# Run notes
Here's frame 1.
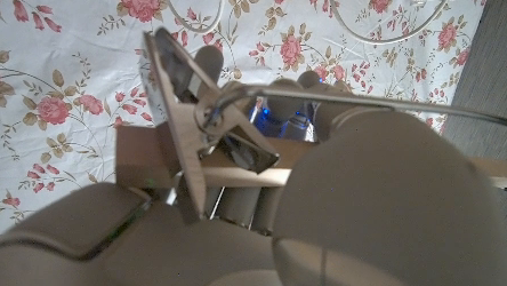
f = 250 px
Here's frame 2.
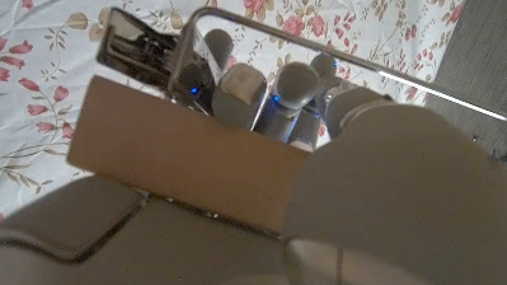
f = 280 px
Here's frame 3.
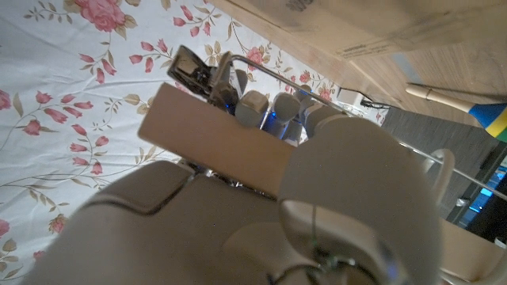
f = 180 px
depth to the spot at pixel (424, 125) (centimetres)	146.9
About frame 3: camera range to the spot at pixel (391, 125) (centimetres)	164.8
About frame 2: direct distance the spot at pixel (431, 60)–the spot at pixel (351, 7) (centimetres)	43.4
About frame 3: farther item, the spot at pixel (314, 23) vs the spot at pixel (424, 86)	spot at pixel (424, 86)
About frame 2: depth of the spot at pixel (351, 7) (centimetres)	62.2
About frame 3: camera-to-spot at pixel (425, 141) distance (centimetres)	144.1
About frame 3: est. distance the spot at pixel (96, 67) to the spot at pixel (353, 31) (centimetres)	39.4
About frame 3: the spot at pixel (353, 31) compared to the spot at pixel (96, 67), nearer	spot at pixel (353, 31)
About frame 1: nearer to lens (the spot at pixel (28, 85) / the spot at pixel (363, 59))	spot at pixel (28, 85)
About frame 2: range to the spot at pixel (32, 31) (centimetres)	35.6
